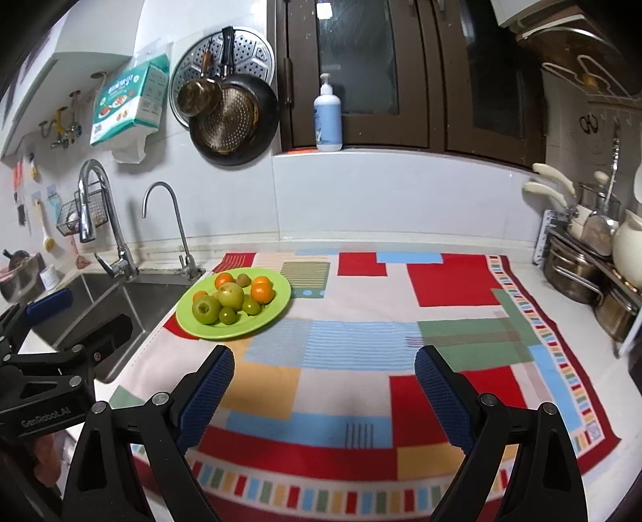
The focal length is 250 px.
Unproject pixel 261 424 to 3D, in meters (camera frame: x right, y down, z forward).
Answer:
(-0.071, 0.166, 0.236)

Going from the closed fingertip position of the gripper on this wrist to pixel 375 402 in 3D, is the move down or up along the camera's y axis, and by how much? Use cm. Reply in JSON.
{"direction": "down", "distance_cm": 11.1}

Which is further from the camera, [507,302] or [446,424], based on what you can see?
[507,302]

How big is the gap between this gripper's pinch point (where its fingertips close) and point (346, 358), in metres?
0.21

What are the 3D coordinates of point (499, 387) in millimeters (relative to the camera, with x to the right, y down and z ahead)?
(233, 148, 244)

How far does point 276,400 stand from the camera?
26.5 cm

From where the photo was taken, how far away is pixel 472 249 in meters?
0.54

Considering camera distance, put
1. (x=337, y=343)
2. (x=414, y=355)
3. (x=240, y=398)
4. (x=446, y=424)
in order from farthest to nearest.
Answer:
(x=337, y=343) > (x=414, y=355) > (x=240, y=398) > (x=446, y=424)

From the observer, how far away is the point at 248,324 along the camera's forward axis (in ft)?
1.21

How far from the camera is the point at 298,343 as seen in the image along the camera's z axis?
0.35m

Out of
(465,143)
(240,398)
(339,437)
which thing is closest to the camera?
(339,437)

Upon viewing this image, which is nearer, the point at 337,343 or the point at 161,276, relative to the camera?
the point at 337,343

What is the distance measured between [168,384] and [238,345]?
125 mm

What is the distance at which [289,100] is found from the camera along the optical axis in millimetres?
480

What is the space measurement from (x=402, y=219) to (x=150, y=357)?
583 mm

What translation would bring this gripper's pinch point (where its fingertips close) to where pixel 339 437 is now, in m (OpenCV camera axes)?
(0.015, 0.133, 0.092)

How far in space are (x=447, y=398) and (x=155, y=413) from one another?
10.2 cm

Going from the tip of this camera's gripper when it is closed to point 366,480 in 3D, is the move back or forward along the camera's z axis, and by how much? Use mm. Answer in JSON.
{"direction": "forward", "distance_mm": 45}

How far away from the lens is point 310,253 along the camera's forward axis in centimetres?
59.1

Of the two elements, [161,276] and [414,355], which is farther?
[161,276]

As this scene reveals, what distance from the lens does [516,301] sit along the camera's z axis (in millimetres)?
392

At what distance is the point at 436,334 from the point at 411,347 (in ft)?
0.17

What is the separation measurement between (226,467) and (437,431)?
0.23 m

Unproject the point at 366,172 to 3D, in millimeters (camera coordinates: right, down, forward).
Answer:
(92, -229, 508)

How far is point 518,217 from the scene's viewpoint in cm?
49.9

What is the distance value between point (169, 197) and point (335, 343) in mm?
602

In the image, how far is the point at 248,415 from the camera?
0.24 m
